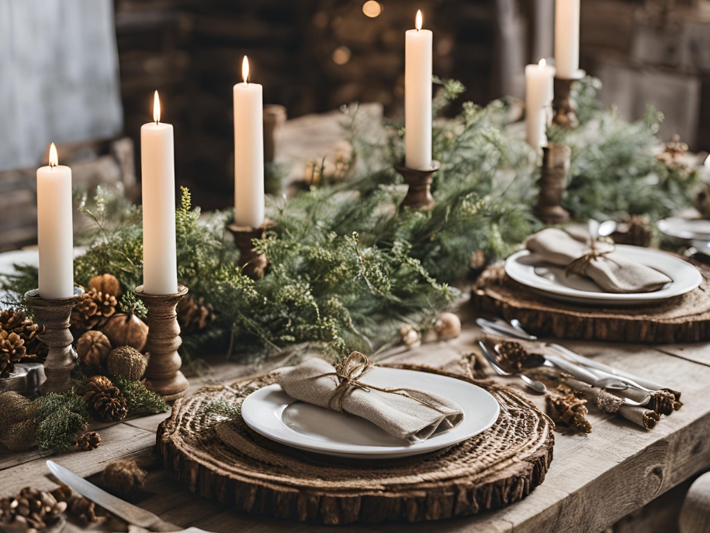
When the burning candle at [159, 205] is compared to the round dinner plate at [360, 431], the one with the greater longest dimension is the round dinner plate.
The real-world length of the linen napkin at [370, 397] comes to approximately 0.2 meters.
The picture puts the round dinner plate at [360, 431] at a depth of 1.3 meters.
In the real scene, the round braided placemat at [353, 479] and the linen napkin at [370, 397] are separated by 0.1 meters, point to point.
